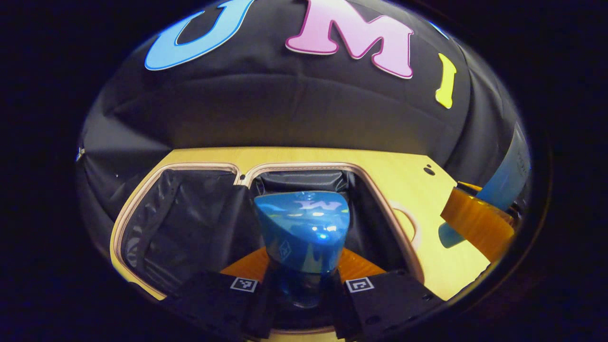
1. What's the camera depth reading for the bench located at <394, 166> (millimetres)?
446 mm
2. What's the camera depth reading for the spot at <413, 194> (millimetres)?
348 mm
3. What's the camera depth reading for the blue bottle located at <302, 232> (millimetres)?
70 mm
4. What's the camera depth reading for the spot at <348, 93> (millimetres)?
330 mm
